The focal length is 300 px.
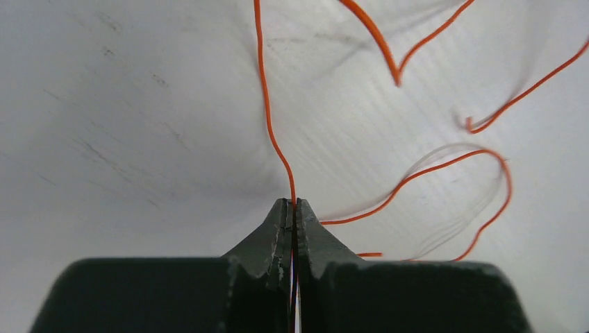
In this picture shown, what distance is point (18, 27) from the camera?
110 millimetres

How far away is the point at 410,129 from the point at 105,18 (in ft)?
0.47

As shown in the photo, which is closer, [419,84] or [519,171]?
[419,84]

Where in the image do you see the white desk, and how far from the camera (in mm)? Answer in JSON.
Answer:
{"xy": [103, 125], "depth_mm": 132}

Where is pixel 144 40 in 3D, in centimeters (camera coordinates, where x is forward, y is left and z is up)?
(11.8, 6.1, 5.1)

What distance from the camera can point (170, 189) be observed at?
0.500ft

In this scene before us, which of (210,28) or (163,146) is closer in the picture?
(210,28)

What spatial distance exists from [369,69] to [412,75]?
2.2 centimetres

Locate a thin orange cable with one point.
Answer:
(266, 105)

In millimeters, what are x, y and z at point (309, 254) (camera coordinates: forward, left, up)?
(79, -3, -22)

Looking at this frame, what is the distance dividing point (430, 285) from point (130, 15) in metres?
0.13

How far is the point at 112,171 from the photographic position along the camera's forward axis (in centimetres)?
14.3

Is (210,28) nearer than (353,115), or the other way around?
(210,28)

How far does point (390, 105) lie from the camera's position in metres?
0.15

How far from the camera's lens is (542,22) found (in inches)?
5.46

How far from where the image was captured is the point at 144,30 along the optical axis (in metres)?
0.12

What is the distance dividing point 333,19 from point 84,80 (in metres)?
0.10

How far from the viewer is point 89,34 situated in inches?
4.49

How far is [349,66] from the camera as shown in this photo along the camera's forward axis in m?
0.14
